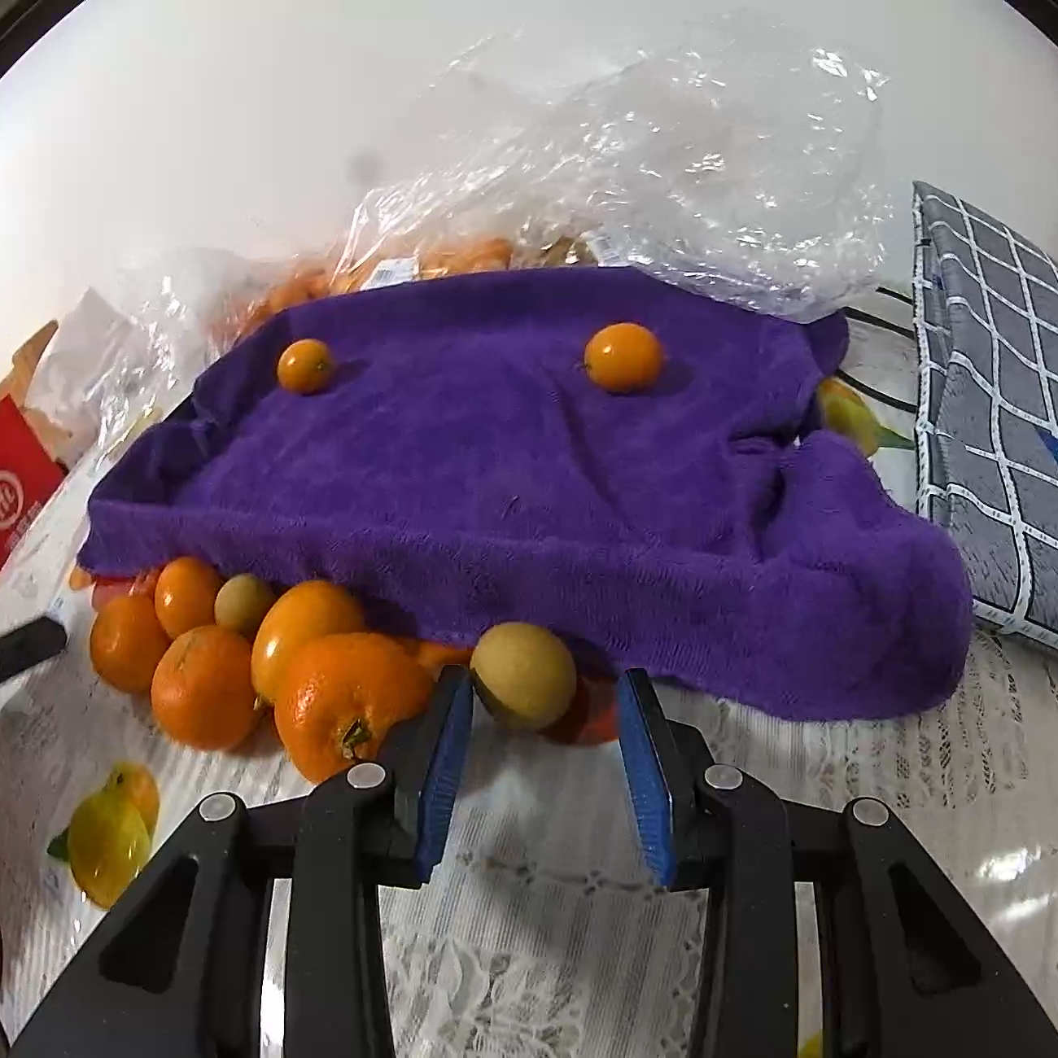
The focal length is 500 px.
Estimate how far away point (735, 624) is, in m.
0.109
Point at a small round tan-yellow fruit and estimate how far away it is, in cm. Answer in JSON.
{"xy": [526, 677], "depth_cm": 11.2}
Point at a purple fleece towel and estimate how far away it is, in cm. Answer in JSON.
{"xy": [462, 479], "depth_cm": 19.0}
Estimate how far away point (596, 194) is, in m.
0.262
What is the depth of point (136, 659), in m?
0.138
